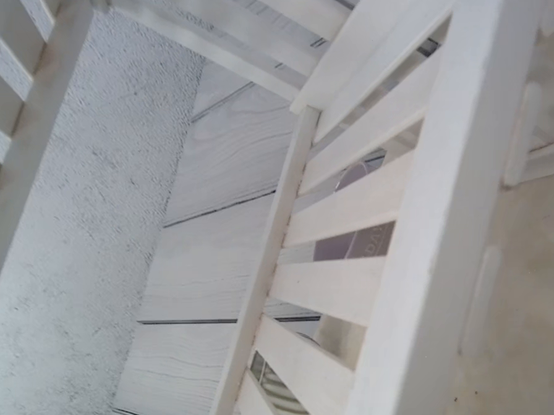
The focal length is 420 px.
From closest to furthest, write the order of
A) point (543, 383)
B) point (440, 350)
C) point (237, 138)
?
point (440, 350), point (543, 383), point (237, 138)

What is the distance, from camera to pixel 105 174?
55.3 cm

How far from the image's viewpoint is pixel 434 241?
6.8 centimetres

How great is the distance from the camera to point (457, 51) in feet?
0.260

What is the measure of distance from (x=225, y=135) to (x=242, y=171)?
0.145ft

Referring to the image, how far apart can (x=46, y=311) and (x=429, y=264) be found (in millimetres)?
618

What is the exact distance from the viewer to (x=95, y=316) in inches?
23.06

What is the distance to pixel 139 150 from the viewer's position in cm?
54.8

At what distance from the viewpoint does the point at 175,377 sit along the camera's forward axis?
589mm

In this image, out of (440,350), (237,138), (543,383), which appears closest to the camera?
(440,350)

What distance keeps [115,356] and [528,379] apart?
0.548m

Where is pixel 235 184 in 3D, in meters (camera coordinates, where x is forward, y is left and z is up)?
(0.542, 0.048, 0.023)

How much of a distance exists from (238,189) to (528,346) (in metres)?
0.397

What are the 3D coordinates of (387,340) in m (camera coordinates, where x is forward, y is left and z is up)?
(0.071, -0.020, -0.023)

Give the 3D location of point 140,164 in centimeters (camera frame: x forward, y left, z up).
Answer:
(55.1, 16.1, 4.4)

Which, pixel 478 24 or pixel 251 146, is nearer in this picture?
pixel 478 24

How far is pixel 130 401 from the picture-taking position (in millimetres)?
600

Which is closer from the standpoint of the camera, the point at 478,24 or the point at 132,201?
the point at 478,24

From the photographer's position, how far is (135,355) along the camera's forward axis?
0.589 meters

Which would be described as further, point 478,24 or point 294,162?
point 294,162

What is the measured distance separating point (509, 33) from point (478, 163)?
0.022 m

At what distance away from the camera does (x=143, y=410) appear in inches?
23.68
